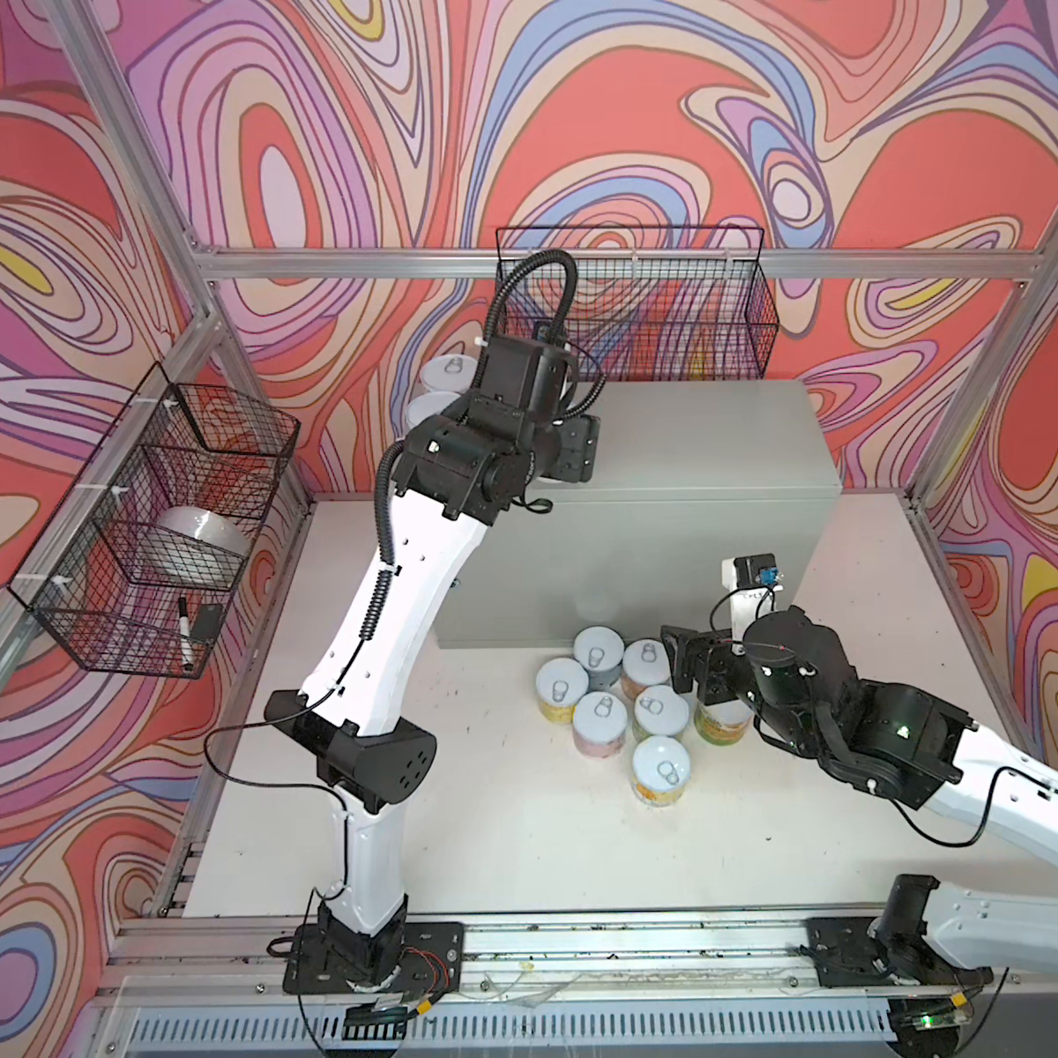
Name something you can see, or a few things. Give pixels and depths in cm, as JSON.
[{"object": "aluminium base rail", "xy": [718, 984], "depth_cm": 73.5}]
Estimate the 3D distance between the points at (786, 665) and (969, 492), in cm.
85.1
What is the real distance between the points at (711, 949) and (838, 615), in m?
0.549
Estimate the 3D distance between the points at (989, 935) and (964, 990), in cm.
21.9
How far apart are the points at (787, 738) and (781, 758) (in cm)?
40.5
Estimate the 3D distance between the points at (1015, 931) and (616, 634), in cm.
56.3
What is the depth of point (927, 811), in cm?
49.1
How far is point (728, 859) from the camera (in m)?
0.824
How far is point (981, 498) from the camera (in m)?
1.102
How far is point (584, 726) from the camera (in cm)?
87.6
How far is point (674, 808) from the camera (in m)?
0.868
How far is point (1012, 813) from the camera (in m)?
0.448
